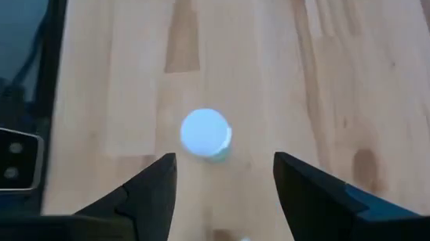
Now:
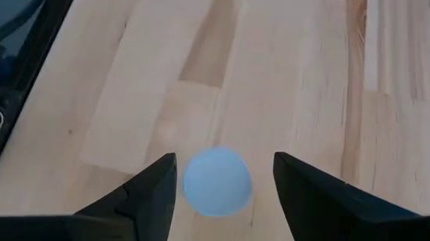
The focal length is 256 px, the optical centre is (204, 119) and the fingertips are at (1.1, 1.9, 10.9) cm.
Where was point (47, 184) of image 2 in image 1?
[87, 179]
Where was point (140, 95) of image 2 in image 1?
[138, 93]
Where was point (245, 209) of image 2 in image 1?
[241, 156]
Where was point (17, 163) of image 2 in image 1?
[60, 170]
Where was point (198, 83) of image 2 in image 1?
[181, 72]
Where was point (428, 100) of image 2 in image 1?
[364, 33]
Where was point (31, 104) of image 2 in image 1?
[56, 124]
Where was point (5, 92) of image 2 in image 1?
[36, 121]
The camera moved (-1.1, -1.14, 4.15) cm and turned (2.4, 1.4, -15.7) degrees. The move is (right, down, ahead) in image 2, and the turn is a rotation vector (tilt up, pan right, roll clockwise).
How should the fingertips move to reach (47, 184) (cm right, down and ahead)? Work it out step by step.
Match in image 1: (87, 179)
Lens distortion: small
With the camera's turn undone = (87, 179) rotated by (-2.4, -1.4, 15.7) degrees = (65, 155)
Disparity in y = 155 - 184 = -29 px
Pixels from centre = 155 - 119 = 36 px
Depth = (focal length · move down - pixels from centre · move ahead) / disparity = (256 · (-1.14) - 36 · 4.15) / (-29) = (-291.84 - 149.4) / (-29) = -441.24 / (-29) = 15.2 cm
Right of the camera ≈ -9.5 cm
Down from the camera ≈ 3.9 cm
From the fingertips = (right, down, depth) - fingertips = (-9.5, 3.9, 15.2) - (1.1, 1.9, 10.9) = (-10.6, 2.0, 4.3) cm
Would the fingertips close on that exact spot? no
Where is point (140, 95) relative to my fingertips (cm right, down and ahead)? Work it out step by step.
Match in image 1: (138, 93)
Lens distortion: small
With the camera's turn undone = (138, 93) rotated by (-2.4, -1.4, 15.7) degrees = (140, 86)
Disparity in y = 86 - 95 = -9 px, too small to triangulate
Depth ≈ 17.5 cm
Right of the camera = (x - centre x) · depth / focal length = (140 - 204) · 17.5 / 256 = -4.4 cm
Down from the camera = (y - centre y) · depth / focal length = (95 - 119) · 17.5 / 256 = -1.6 cm
From the fingertips = (right, down, depth) - fingertips = (-4.4, -1.6, 17.5) - (1.1, 1.9, 10.9) = (-5.5, -3.5, 6.6) cm
Would the fingertips close on that exact spot? no
